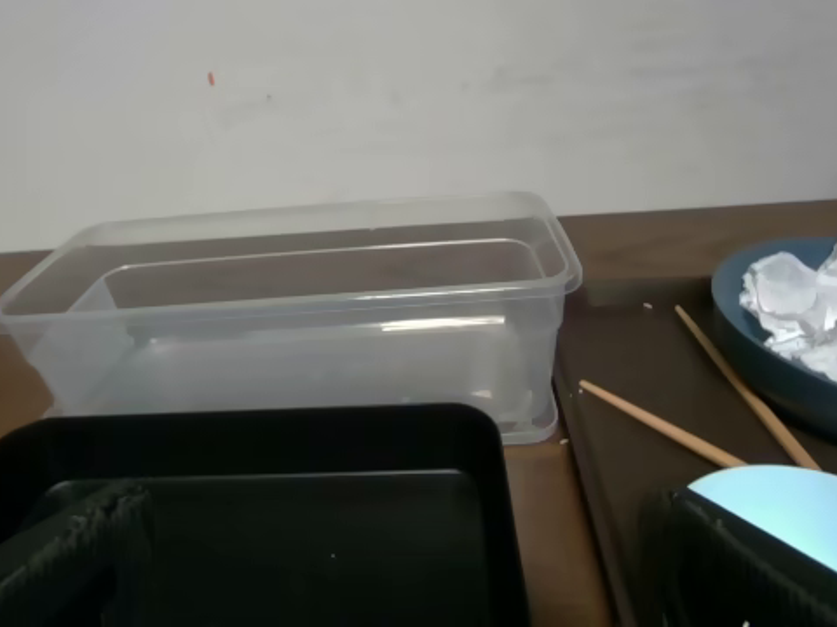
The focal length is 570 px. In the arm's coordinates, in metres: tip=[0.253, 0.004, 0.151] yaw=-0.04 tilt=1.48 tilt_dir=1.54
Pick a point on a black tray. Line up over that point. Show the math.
Black tray: pixel (332, 514)
Where the gripper would land: below the image
Error right in the image ≈ -0.043 m
Error up in the image ≈ 0.132 m
Image right, in the arm's axes = (cos(yaw), sin(yaw)) = (cos(-0.04), sin(-0.04)) = (0.999, -0.040)
Image up, in the arm's axes = (-sin(yaw), cos(yaw)) = (0.040, 0.999)
Move = error right × image right + error up × image up = -0.043 × (0.999, -0.040) + 0.132 × (0.040, 0.999) = (-0.038, 0.134) m
Target = tip + move = (0.253, 0.004) + (-0.038, 0.134) = (0.215, 0.138) m
Length of the move = √((-0.038)² + 0.134²) = 0.139 m
Lined up before moving (within 0.02 m)? 0.139 ≥ 0.02, so no
